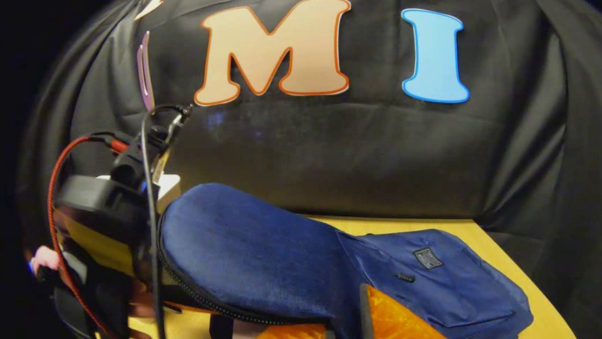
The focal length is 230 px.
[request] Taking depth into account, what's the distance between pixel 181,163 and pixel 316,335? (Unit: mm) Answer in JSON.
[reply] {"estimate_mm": 697}
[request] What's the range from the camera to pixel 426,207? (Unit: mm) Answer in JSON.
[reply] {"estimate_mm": 541}
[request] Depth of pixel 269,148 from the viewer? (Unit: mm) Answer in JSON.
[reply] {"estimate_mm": 569}
